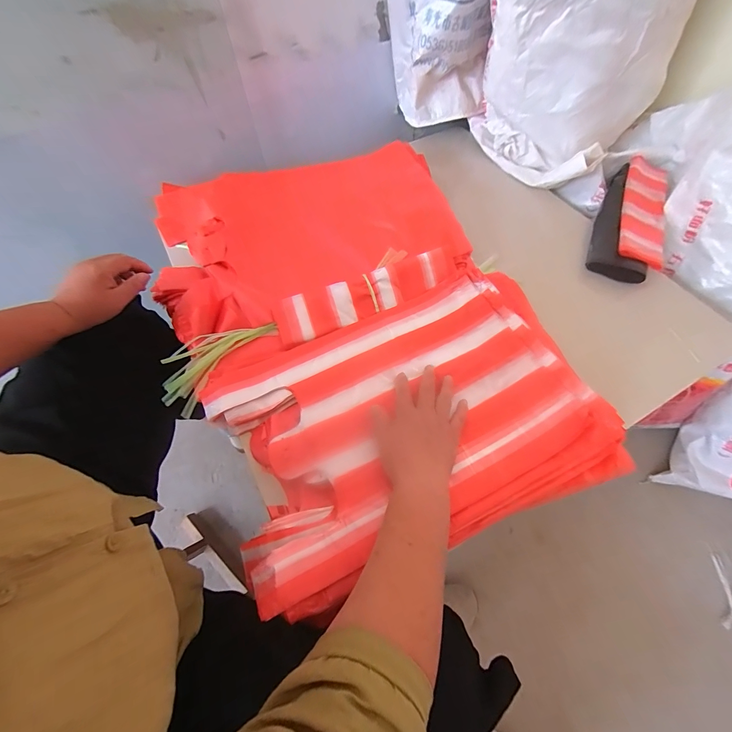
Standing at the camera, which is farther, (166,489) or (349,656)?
(166,489)

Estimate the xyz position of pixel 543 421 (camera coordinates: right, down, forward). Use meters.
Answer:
(0.232, 0.073, 0.444)

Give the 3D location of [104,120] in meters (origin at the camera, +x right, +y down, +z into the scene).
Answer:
(-0.483, -0.453, 0.625)

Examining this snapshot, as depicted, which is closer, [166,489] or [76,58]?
[76,58]

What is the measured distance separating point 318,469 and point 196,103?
2.425 feet

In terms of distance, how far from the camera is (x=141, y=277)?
523 mm

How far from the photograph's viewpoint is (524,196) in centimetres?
75.4

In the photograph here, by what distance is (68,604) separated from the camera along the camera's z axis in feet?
0.797

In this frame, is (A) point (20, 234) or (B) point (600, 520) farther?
(B) point (600, 520)

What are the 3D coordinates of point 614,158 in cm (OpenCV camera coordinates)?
(52.1, -43.4, 70.8)

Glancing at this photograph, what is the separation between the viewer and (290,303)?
55.3cm

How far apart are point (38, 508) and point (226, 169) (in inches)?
29.65

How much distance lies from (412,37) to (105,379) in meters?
0.877

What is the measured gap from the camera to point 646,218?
62.2cm

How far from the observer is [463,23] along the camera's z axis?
2.098 ft

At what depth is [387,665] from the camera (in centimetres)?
25.4

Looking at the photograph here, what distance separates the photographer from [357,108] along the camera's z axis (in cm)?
84.5

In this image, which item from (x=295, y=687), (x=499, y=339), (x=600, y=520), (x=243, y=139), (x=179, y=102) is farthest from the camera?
(x=600, y=520)

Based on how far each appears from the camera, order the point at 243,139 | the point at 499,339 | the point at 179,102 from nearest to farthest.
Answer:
the point at 499,339, the point at 179,102, the point at 243,139

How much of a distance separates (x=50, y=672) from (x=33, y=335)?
40.2 centimetres

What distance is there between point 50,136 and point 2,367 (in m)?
0.476

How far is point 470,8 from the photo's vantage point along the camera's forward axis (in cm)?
62.1

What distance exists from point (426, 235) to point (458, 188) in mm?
307
